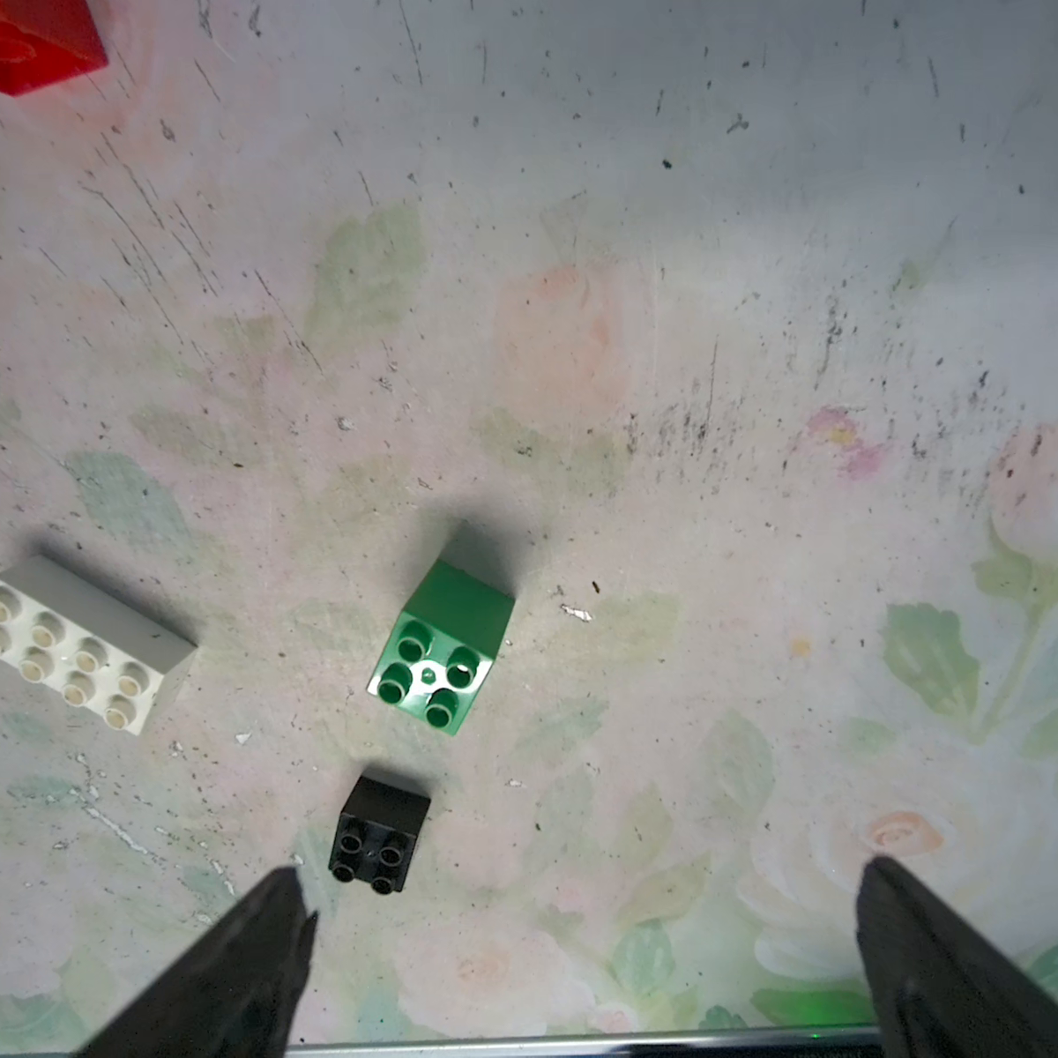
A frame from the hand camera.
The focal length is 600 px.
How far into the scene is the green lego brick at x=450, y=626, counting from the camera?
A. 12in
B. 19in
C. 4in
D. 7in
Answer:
D.
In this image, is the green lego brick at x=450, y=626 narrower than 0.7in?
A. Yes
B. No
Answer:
B.
